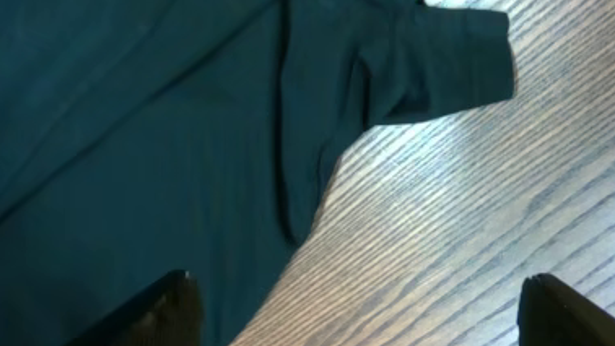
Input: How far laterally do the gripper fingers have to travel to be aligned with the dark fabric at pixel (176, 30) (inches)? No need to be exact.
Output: left 4
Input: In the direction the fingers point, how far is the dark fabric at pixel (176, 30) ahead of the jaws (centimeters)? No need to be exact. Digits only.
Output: 20
